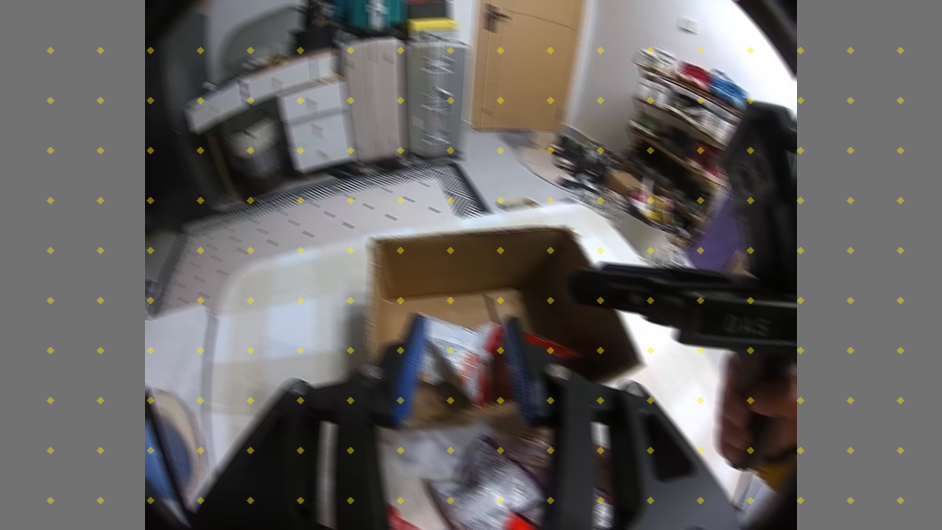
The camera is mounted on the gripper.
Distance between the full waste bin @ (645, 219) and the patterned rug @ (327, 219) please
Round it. about 1.6 m
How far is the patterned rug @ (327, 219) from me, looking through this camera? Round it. about 1.2 m
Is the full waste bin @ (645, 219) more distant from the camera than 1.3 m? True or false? false
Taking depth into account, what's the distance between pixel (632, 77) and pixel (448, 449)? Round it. about 2.5 m
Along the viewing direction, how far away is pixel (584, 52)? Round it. about 1.7 m
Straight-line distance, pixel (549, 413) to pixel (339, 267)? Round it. about 0.4 m
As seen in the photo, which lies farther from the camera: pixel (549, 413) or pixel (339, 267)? pixel (339, 267)
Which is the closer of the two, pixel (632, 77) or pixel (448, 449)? pixel (448, 449)
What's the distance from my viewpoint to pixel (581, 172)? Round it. about 1.7 m
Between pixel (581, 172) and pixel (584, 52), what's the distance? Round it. about 1.5 m
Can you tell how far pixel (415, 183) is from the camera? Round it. about 1.5 m
